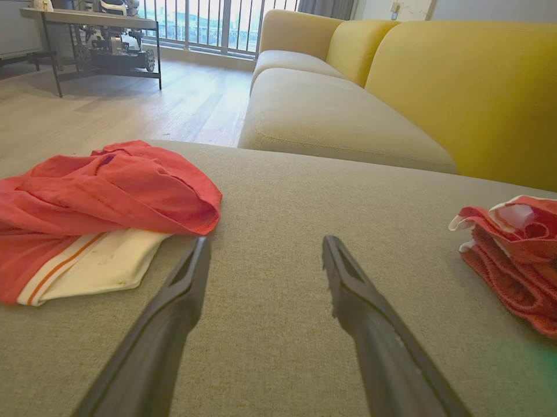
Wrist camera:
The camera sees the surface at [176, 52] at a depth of 2.8 meters.
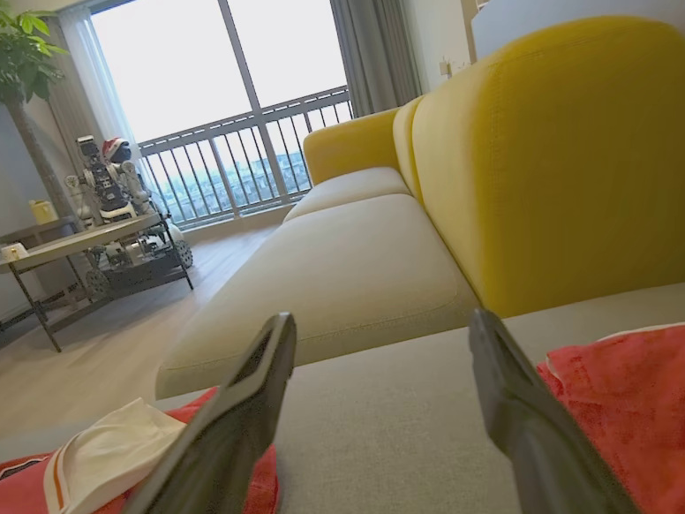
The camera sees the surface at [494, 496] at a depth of 0.3 meters.
